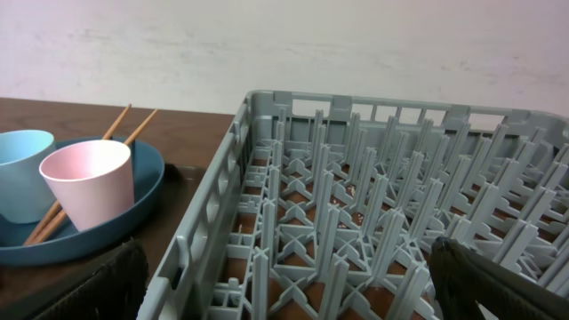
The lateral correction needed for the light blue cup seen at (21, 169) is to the left.
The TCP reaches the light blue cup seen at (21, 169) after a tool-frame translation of 25.1 centimeters left, 5.2 centimeters down and 17.2 centimeters forward.
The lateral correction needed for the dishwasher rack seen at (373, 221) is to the right.
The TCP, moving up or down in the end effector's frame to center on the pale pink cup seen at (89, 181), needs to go 5.4 centimeters down.
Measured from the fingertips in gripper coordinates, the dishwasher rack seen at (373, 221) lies 9.7 centimeters right, 11.9 centimeters down and 18.2 centimeters forward.
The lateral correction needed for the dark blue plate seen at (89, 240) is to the left.
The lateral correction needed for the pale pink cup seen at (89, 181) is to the left.
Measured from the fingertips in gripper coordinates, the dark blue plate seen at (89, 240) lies 17.7 centimeters left, 10.5 centimeters down and 13.4 centimeters forward.
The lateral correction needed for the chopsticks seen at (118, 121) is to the left.
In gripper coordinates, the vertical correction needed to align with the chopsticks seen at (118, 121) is 5.4 centimeters down.
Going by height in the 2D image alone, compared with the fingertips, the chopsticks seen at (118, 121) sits higher.
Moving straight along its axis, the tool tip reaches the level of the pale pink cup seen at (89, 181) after 15.0 centimeters.
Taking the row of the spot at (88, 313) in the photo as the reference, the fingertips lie above it.
